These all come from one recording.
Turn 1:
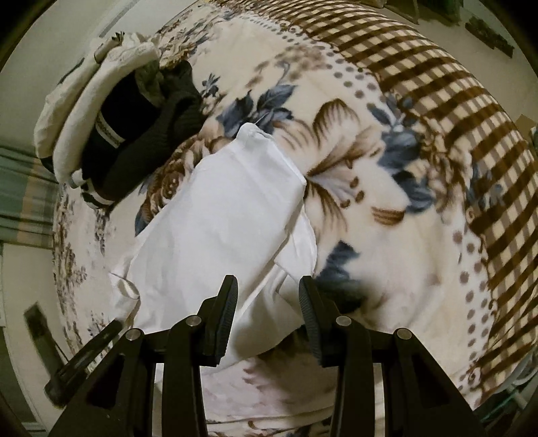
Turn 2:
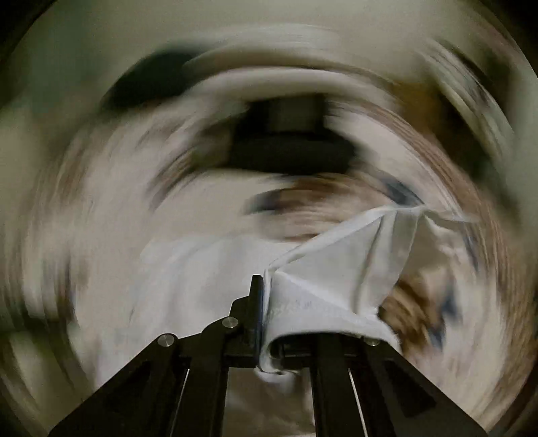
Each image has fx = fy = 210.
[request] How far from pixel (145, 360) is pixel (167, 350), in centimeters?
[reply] 1.0 cm
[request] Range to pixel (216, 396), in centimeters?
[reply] 4.5 cm
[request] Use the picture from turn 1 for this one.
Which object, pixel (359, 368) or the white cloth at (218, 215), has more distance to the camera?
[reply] the white cloth at (218, 215)
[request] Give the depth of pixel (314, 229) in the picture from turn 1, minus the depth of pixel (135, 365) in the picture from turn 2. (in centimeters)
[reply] 13.3 cm
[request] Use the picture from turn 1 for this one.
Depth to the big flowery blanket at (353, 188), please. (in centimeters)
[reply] 16.9 cm
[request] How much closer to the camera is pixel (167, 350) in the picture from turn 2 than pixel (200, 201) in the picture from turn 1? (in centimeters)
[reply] 14.5 cm
